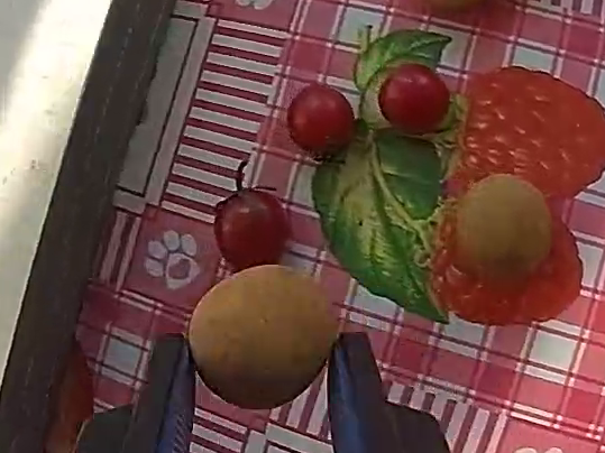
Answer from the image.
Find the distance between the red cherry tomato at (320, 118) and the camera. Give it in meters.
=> The red cherry tomato at (320, 118) sits 0.197 m from the camera.
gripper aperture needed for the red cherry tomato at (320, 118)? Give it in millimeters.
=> For the red cherry tomato at (320, 118), the width is 20 mm.
